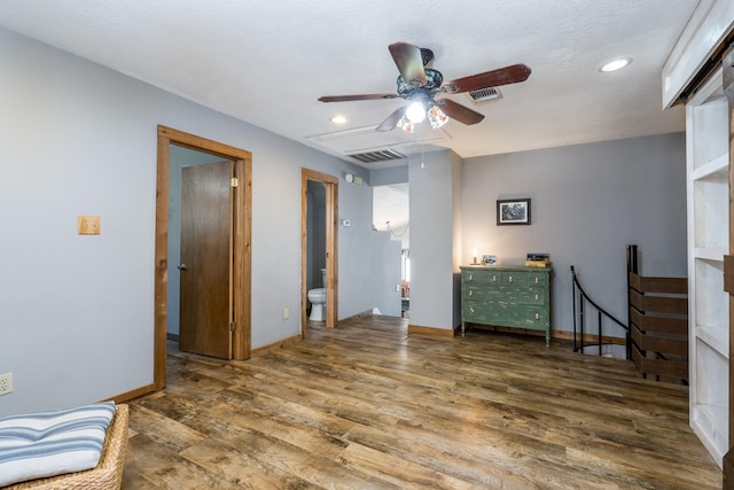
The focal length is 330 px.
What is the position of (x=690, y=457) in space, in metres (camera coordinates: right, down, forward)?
(1.78, 1.16, 1.83)

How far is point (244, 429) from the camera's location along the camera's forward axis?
6.93 feet

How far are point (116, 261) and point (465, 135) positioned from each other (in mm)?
3478

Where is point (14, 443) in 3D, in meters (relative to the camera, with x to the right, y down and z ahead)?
(-1.35, 0.76, 1.28)

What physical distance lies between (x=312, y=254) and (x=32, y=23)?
14.4ft

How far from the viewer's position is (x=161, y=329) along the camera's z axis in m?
2.67

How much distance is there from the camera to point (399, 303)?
22.1ft

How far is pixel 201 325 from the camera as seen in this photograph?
11.7 feet

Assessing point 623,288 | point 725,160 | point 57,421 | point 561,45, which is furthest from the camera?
point 623,288

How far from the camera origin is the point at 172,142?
9.33ft

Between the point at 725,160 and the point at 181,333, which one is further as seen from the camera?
the point at 181,333

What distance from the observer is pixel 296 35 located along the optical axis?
1.97 m

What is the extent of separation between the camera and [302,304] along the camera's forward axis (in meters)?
4.15

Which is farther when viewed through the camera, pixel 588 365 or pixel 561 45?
pixel 588 365

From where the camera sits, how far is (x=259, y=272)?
11.7 feet

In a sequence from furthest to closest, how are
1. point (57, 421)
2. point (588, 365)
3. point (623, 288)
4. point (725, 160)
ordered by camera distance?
point (623, 288), point (588, 365), point (725, 160), point (57, 421)

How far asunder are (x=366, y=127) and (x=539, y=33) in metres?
1.85

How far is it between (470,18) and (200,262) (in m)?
3.28

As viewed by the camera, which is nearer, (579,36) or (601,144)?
(579,36)

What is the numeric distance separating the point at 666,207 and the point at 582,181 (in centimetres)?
88

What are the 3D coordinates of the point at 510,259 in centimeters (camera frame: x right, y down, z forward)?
(194, 20, 450)

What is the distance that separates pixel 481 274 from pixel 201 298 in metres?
3.28

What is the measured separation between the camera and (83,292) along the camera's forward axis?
2.24 metres
